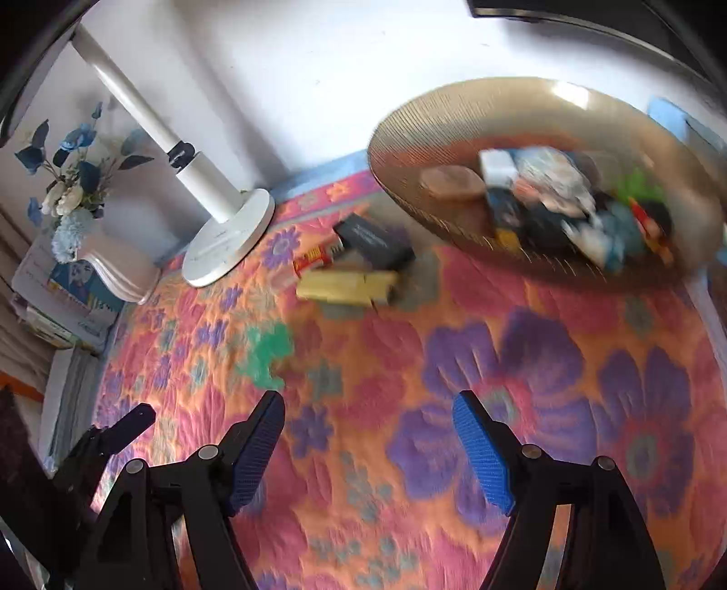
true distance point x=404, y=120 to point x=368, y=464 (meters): 0.256
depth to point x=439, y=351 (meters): 0.154
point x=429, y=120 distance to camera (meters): 0.204
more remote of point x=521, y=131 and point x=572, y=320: point x=521, y=131
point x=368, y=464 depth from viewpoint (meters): 0.137
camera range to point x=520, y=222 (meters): 0.153
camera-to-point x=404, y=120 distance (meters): 0.193
